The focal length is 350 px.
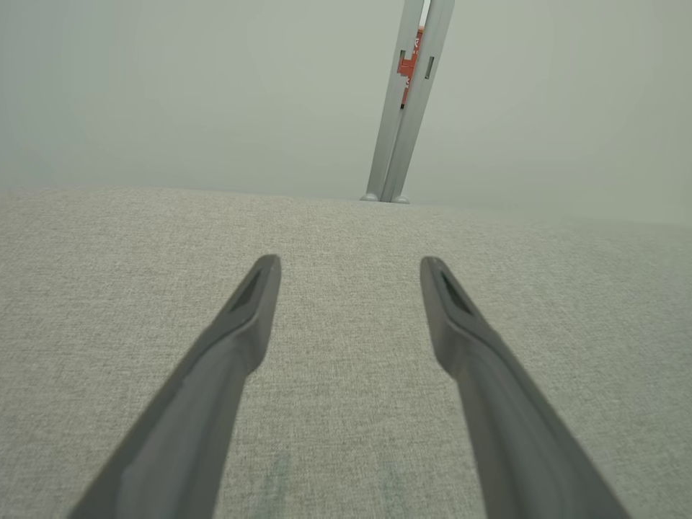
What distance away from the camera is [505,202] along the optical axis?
77.8 cm

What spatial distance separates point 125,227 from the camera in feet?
0.920

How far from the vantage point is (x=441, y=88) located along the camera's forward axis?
61.3 cm

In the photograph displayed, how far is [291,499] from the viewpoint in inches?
5.78

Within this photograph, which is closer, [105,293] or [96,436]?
[96,436]

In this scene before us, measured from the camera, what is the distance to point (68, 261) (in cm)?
23.7

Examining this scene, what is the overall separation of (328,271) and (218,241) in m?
0.092

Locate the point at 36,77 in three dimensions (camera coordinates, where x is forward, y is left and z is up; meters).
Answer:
(0.513, 0.487, 0.286)

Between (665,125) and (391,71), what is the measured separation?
608 millimetres

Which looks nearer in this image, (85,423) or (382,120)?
(85,423)

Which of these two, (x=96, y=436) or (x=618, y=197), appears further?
(x=618, y=197)

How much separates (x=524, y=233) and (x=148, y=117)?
0.599 metres

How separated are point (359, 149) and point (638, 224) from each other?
45.2 centimetres

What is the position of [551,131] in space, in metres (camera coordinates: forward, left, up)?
(0.688, -0.408, 0.254)

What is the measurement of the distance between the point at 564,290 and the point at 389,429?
0.209 meters

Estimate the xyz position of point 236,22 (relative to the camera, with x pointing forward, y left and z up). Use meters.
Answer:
(0.511, 0.166, 0.360)

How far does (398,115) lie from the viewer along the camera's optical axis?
0.632m

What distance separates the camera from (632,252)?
0.392 m

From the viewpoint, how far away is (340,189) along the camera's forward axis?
0.704m

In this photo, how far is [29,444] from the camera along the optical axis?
0.145m

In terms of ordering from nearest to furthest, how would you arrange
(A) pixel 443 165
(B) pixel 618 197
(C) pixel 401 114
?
1. (C) pixel 401 114
2. (A) pixel 443 165
3. (B) pixel 618 197

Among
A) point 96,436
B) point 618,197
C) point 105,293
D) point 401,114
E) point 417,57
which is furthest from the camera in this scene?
point 618,197

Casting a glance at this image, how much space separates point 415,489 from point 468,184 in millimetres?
676
